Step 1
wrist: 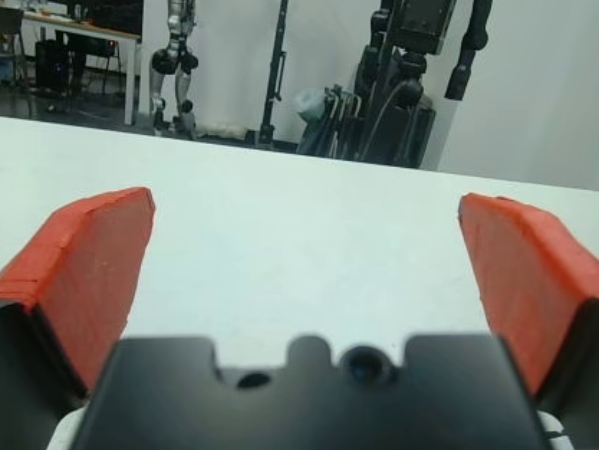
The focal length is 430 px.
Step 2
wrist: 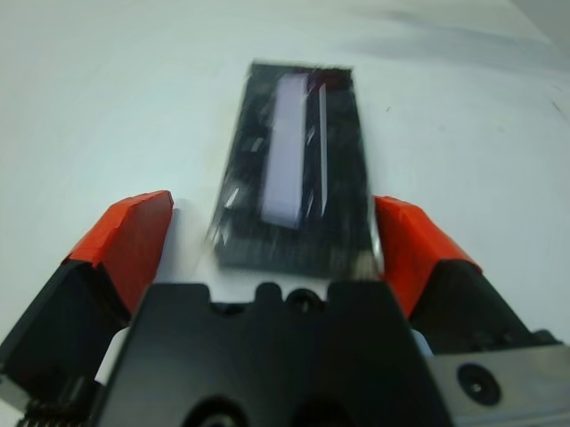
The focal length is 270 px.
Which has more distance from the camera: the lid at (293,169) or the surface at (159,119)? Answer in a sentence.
Comparing the surface at (159,119) with the lid at (293,169), the object at greater depth is the surface at (159,119).
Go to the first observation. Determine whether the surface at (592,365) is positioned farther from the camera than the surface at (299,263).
No.
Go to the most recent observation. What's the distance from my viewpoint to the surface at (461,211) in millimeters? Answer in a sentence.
The camera is separated from the surface at (461,211) by 129 mm.
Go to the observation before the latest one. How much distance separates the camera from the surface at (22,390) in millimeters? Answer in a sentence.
The surface at (22,390) appears at a camera distance of 75 mm.
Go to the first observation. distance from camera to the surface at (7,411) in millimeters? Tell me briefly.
The surface at (7,411) sits 71 mm from the camera.
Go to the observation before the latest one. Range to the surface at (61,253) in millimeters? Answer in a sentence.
The surface at (61,253) has a depth from the camera of 87 mm.
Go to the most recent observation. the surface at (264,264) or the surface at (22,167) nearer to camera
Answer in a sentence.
For the surface at (264,264) versus the surface at (22,167), closer to the camera is the surface at (264,264).
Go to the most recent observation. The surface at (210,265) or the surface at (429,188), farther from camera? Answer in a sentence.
Of the surface at (210,265) and the surface at (429,188), the more remote from the camera is the surface at (429,188).
